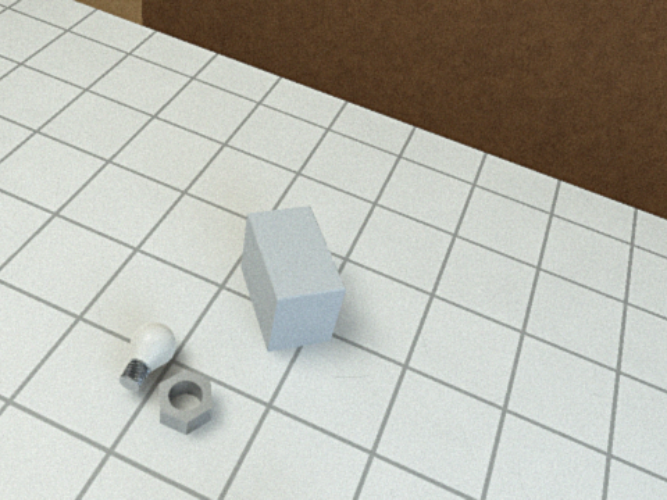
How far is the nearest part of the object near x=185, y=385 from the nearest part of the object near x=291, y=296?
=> 4 centimetres
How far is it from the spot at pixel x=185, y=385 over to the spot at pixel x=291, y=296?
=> 7 centimetres
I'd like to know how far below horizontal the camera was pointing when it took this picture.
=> 47°
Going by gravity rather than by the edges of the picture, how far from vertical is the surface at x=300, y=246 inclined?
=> 90°
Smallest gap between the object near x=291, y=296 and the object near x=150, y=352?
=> 5 centimetres
